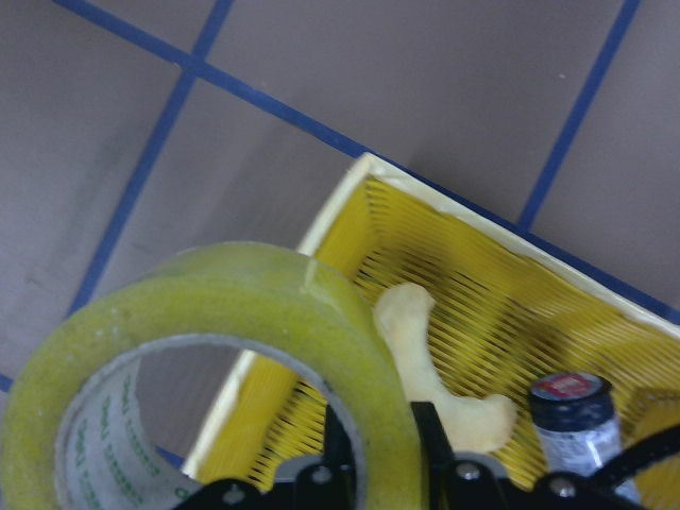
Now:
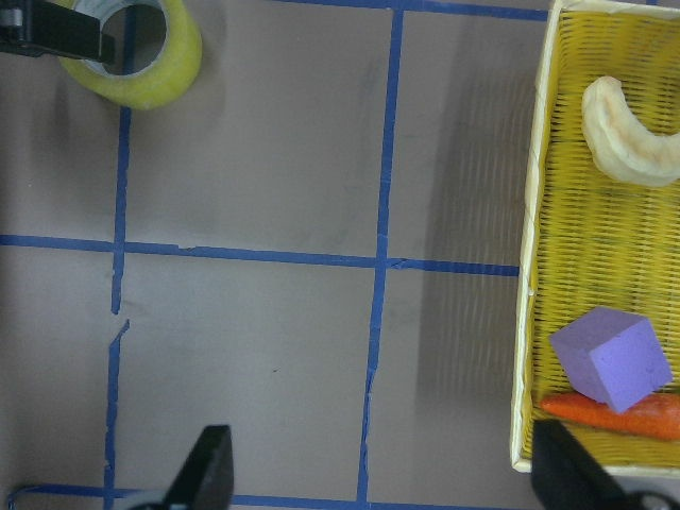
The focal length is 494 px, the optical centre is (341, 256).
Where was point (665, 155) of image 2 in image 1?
[449, 426]
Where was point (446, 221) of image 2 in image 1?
[149, 381]
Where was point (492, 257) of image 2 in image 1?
hidden
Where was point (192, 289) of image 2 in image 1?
out of view
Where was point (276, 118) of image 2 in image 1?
out of view
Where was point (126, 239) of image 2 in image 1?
out of view
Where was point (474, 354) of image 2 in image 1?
out of view
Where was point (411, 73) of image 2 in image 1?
[176, 167]
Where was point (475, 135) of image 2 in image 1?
hidden
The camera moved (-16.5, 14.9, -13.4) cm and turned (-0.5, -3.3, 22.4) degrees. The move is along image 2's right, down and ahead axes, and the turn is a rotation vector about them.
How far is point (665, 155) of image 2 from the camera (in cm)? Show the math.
Match in image 1: (449, 426)
Lens distortion: small
Without the rotation = (449, 426) rotated by (0.5, 3.3, -22.4) degrees = (535, 364)
Disparity in y = 364 - 155 = 209 px
Pixels from centre = 364 - 256 = 108 px
Depth = (focal length * move down - pixels from centre * move ahead) / disparity = (494 * 14.9 - 108 * (-13.4)) / 209 = (7360.6 - (-1447.2)) / 209 = 8807.8 / 209 = 42.1 cm
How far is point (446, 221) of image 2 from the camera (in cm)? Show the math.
Match in image 1: (149, 381)
Lens distortion: small
Without the rotation = (149, 381) rotated by (0.5, 3.3, -22.4) degrees = (240, 431)
Disparity in y = 431 - 221 = 210 px
Pixels from centre = 431 - 256 = 175 px
Depth = (focal length * move down - pixels from centre * move ahead) / disparity = (494 * 14.9 - 175 * (-13.4)) / 210 = (7360.6 - (-2345)) / 210 = 9705.6 / 210 = 46.2 cm
